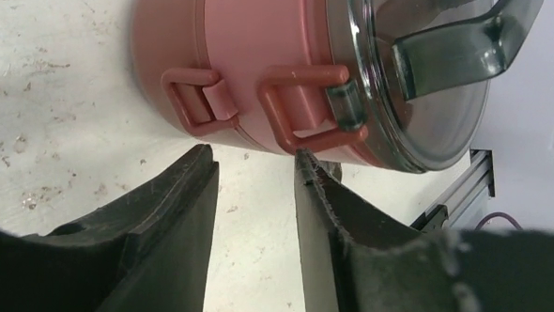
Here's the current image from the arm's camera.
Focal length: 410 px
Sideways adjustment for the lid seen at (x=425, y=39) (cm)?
From here, 5.9 cm to the right.
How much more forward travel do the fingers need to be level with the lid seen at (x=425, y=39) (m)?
0.026 m along the approach axis.
